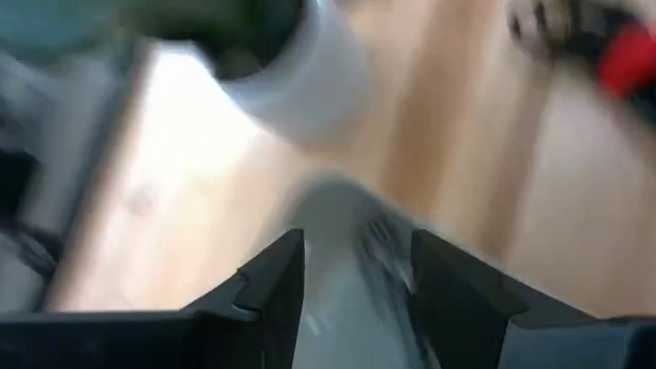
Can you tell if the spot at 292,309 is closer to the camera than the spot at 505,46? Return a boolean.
true

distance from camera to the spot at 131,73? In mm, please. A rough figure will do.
395

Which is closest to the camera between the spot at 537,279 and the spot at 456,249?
spot at 456,249

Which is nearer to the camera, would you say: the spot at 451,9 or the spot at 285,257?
spot at 285,257

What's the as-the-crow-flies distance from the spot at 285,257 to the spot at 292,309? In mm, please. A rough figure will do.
13

